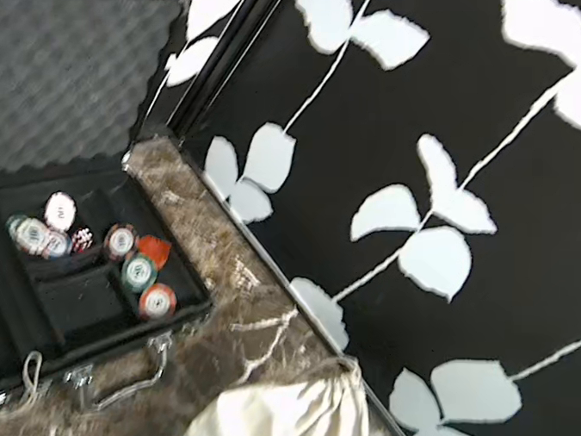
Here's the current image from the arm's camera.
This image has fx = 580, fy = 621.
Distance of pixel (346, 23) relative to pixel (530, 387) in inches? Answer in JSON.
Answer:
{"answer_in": 17.2}
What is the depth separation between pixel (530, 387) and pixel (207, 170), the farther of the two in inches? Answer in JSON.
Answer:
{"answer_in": 6.7}
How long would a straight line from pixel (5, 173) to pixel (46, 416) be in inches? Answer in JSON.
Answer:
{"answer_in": 9.8}
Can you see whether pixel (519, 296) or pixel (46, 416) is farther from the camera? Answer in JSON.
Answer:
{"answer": "pixel (519, 296)"}
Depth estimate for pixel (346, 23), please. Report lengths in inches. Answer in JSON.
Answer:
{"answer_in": 30.7}
